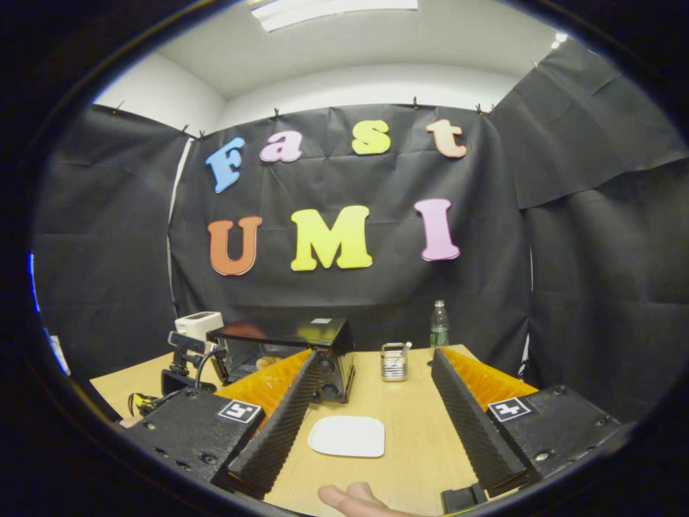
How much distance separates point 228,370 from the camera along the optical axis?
460mm

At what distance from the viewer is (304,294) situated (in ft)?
3.14

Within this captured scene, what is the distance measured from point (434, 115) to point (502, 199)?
662 millimetres

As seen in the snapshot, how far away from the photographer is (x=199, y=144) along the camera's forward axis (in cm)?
115.0

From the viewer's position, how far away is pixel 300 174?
1035 millimetres

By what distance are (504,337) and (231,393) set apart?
42.11 inches

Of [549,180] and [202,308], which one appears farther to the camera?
[202,308]

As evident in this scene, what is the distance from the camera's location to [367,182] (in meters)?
1.00

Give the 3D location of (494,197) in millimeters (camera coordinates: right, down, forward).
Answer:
(680, -327, 871)

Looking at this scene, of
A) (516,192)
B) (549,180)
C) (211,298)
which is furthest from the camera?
(211,298)

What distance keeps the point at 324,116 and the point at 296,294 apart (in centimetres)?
107.6

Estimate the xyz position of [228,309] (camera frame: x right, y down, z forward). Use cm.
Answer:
(-56.4, 26.8, 99.0)

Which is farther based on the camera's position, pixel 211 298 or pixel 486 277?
pixel 211 298

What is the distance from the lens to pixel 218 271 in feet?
3.36

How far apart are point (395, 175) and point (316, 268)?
0.59 metres

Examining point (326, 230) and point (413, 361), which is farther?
point (326, 230)

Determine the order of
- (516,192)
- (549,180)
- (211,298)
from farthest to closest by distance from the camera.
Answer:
1. (211,298)
2. (516,192)
3. (549,180)

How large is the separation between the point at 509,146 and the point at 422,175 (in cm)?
54.0

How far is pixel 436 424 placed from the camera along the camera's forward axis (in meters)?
0.31

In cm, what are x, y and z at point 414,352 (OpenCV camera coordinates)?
(23.6, 37.1, 71.7)

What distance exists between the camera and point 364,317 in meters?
0.91

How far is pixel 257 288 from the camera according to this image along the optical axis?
983 millimetres

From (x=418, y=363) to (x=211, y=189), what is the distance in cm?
135.5
